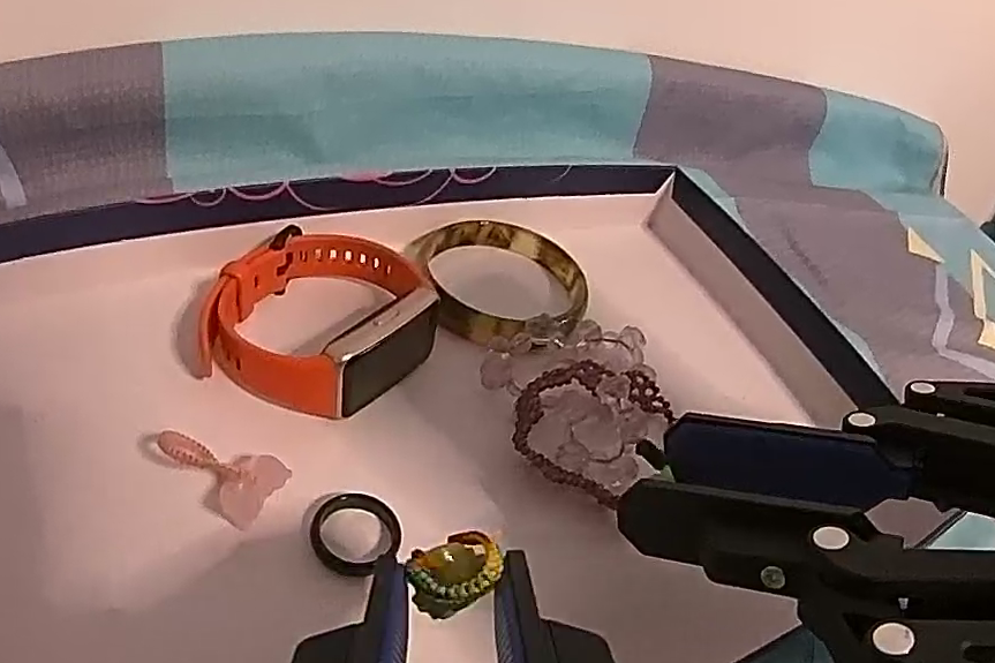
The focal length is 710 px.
required jaw opening for the orange watch = 3 inches.
distance from camera to the orange watch = 7 inches.
